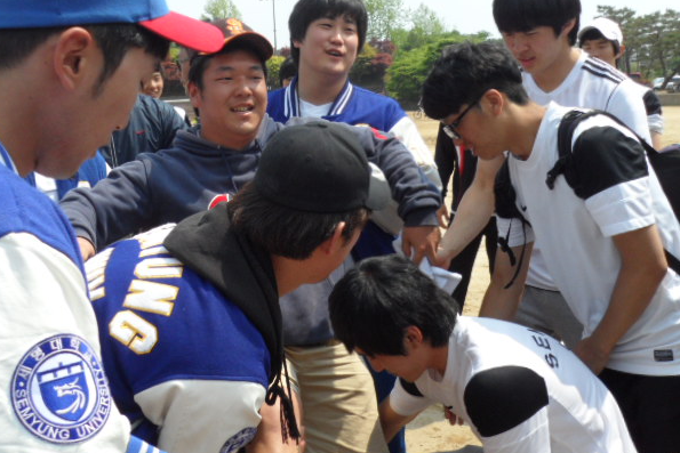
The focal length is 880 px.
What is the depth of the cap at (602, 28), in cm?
385.0
